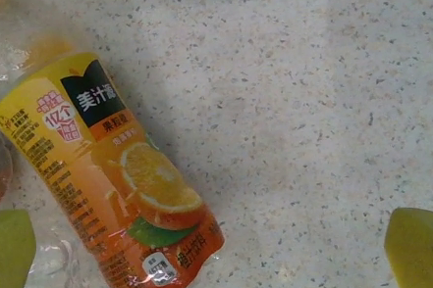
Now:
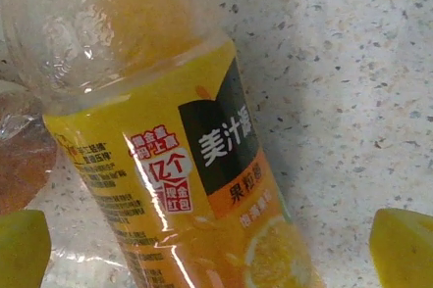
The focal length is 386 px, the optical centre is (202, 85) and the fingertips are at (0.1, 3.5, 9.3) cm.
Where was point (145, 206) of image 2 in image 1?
[53, 141]
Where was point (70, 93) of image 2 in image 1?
[1, 88]
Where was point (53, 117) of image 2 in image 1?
out of view
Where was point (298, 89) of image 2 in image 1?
[159, 85]
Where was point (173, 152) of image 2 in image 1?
[62, 104]
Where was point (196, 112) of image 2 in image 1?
[72, 82]
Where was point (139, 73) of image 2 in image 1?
[35, 67]
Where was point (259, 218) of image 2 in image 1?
[127, 141]
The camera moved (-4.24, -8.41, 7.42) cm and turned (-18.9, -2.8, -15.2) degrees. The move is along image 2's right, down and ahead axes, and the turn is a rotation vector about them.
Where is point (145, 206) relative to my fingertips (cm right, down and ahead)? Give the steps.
Match in image 1: (53, 141)
Lens distortion: small
With the camera's turn undone = (53, 141) rotated by (18.9, 2.8, 15.2) degrees = (79, -25)
Disparity in y = -25 - 206 = -231 px
Pixels from centre = -25 - 85 = -110 px
Depth = (focal length · move down - pixels from centre · move ahead) / disparity = (386 · (-8.41) - (-110) · 7.42) / (-231) = (-3246.26 - (-816.2)) / (-231) = -2430.06 / (-231) = 10.5 cm
Right of the camera = (x - centre x) · depth / focal length = (145 - 202) · 10.5 / 386 = -1.6 cm
Down from the camera = (y - centre y) · depth / focal length = (206 - 85) · 10.5 / 386 = 3.3 cm
From the fingertips = (right, down, depth) - fingertips = (-1.6, 3.3, 10.5) - (0.1, 3.5, 9.3) = (-1.7, -0.2, 1.2) cm
Would closing now pinch that exact spot? maybe
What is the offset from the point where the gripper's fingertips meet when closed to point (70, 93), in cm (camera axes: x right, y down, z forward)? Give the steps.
Match in image 1: (1, 88)
Lens distortion: small
With the camera's turn undone = (1, 88) rotated by (18.9, 2.8, 15.2) degrees = (34, -96)
Disparity in y = -96 - 93 = -189 px
Pixels from centre = -96 - 85 = -181 px
Depth = (focal length · move down - pixels from centre · move ahead) / disparity = (386 · (-8.41) - (-181) · 7.42) / (-189) = (-3246.26 - (-1343.02)) / (-189) = -1903.24 / (-189) = 10.1 cm
Right of the camera = (x - centre x) · depth / focal length = (70 - 202) · 10.1 / 386 = -3.5 cm
Down from the camera = (y - centre y) · depth / focal length = (93 - 85) · 10.1 / 386 = 0.2 cm
From the fingertips = (right, down, depth) - fingertips = (-3.5, 0.2, 10.1) - (0.1, 3.5, 9.3) = (-3.6, -3.3, 0.8) cm
Would closing now pinch that exact spot? no
